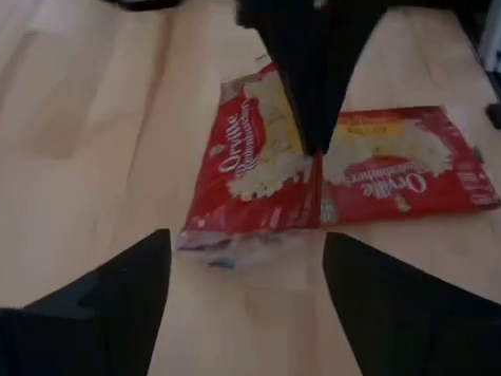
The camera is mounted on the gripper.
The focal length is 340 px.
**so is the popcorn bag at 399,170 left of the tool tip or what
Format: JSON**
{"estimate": false}

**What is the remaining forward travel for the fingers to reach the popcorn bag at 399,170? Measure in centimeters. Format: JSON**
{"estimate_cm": 16.6}

